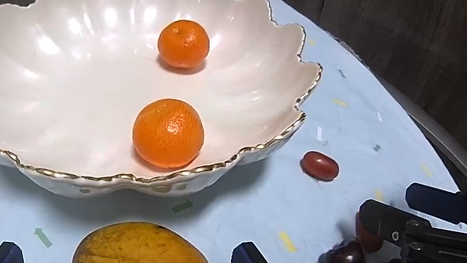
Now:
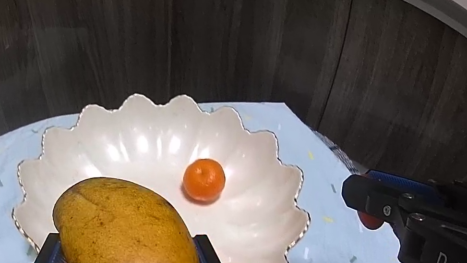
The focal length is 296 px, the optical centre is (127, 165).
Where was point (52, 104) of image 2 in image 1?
hidden
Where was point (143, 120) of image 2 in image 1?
out of view
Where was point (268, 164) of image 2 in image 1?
[261, 28]
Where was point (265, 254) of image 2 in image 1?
[266, 119]
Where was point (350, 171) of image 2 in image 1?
[358, 63]
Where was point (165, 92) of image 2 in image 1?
hidden
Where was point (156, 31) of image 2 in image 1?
out of view
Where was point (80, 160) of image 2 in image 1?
[38, 38]
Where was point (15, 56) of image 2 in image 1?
out of view
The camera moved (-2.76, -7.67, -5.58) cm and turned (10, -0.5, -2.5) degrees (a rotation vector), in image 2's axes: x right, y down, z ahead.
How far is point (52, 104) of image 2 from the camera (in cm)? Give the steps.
Same point in image 1: hidden, so can't triangulate
Estimated depth ≈ 53.1 cm
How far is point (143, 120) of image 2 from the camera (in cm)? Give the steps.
Same point in image 1: out of view, so can't triangulate
Estimated depth ≈ 37.1 cm
